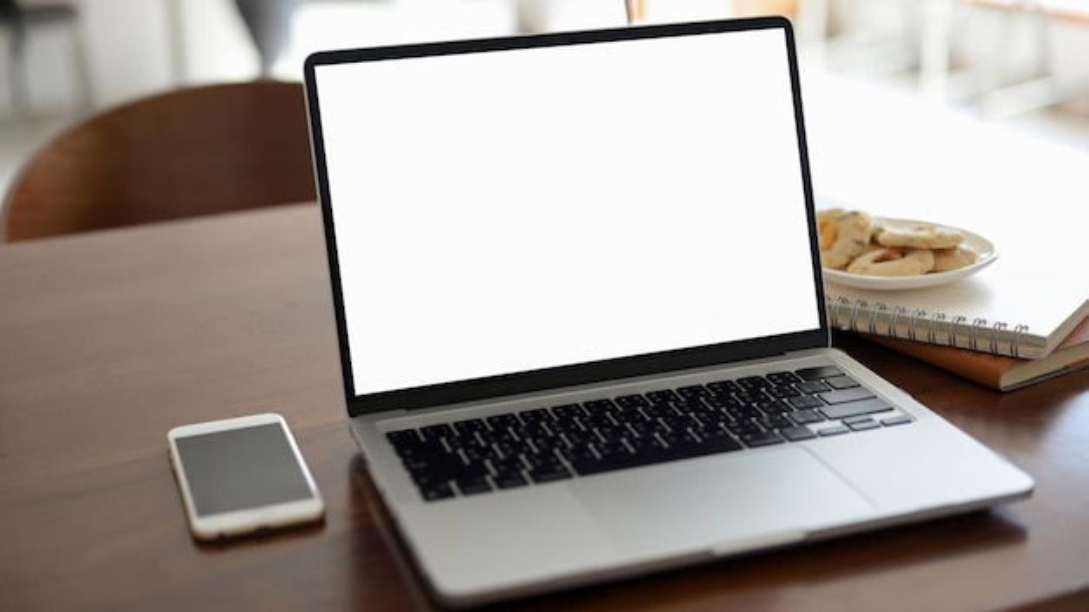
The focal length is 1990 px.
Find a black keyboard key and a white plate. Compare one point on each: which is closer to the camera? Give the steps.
Black keyboard key: at (653, 454), depth ≈ 101.9 cm
White plate: at (919, 279), depth ≈ 117.8 cm
Comparison: 101.9 < 117.8
Answer: black keyboard key
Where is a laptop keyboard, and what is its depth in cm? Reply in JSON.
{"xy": [637, 428], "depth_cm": 104.7}
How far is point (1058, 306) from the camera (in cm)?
116.0
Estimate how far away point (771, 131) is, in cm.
114.3
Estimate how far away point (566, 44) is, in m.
1.113
